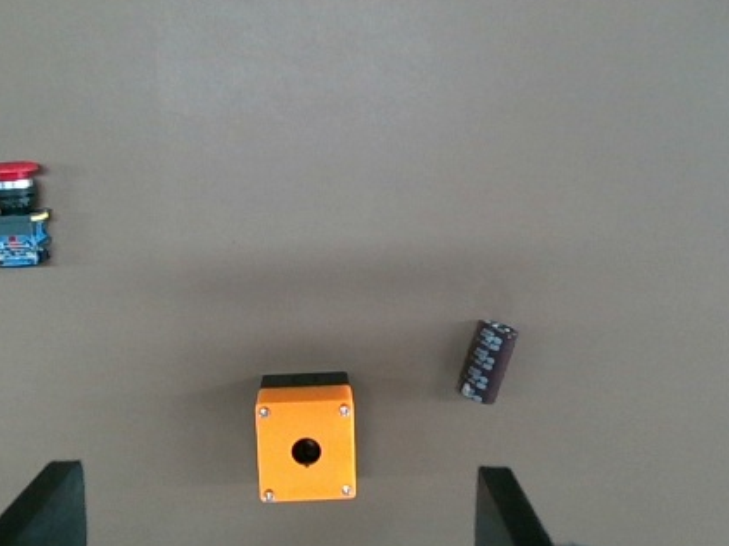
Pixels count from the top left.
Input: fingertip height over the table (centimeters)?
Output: 37.4
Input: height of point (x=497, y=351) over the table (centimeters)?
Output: 2.5
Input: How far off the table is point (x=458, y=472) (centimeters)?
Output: 0.0
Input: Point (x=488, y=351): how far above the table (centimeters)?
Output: 2.1
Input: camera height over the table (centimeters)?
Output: 52.6
